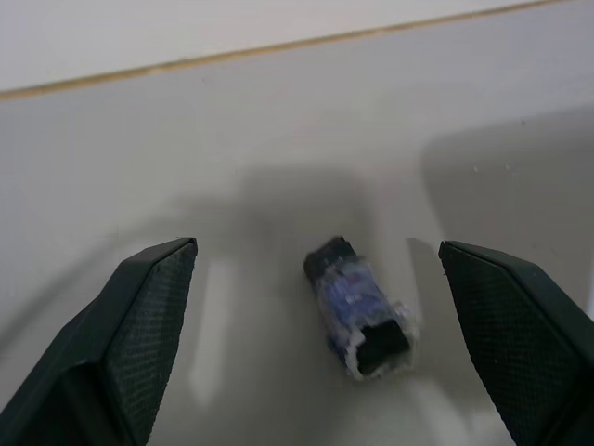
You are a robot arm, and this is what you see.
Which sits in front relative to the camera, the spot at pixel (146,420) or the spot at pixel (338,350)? The spot at pixel (146,420) is the nearer one.
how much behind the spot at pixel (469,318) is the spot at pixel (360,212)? by 4.3 centimetres
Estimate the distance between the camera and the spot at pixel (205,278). It's 11.3 centimetres away.
